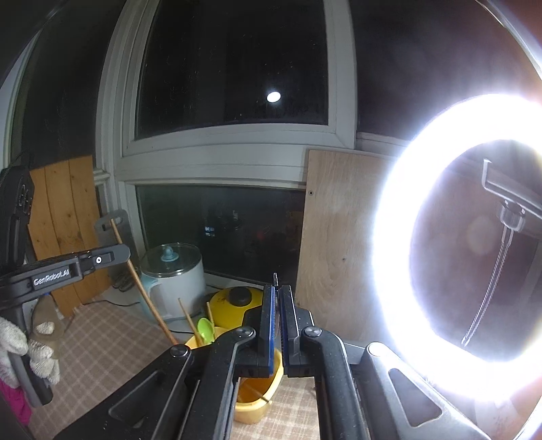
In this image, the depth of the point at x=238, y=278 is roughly 62.5 cm.
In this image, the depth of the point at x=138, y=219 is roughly 64.8 cm.
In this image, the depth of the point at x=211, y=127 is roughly 42.1 cm.
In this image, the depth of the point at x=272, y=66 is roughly 35.4 cm.
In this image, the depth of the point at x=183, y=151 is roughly 45.4 cm.
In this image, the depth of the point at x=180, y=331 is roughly 43.7 cm.
